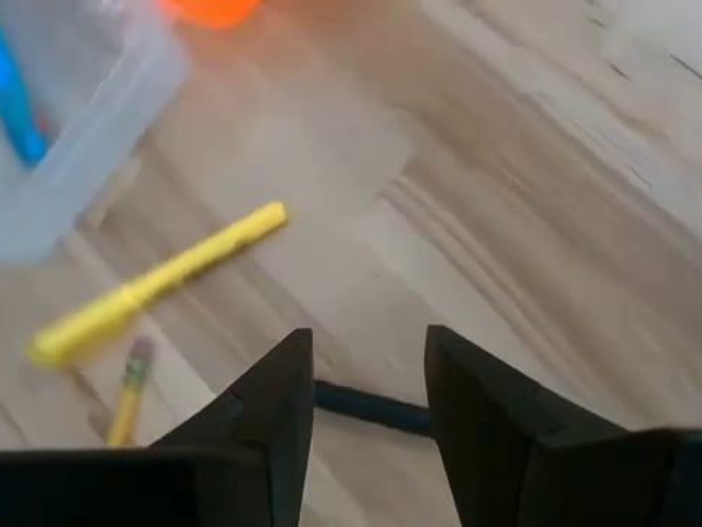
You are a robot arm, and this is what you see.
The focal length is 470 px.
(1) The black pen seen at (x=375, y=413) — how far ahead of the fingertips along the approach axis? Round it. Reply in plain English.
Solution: Something like 4 centimeters.
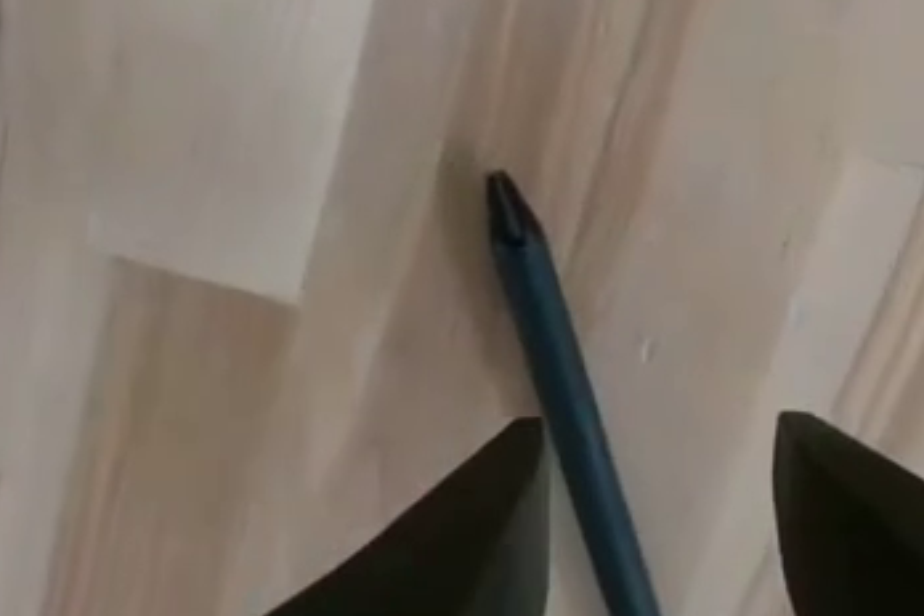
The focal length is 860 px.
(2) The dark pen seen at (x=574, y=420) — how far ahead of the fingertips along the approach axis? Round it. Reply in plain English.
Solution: Something like 5 centimeters.
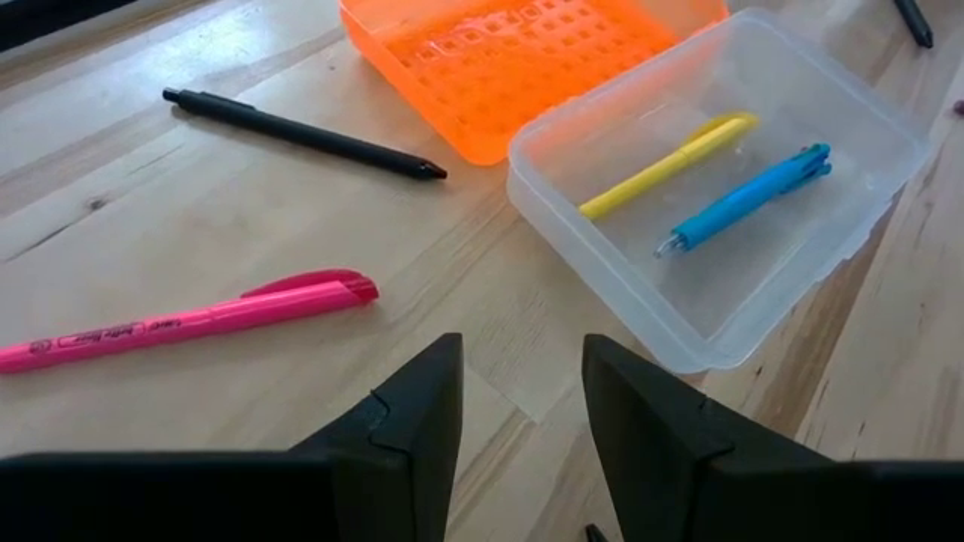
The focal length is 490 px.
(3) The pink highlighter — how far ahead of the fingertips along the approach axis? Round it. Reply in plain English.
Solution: Something like 7 centimeters.
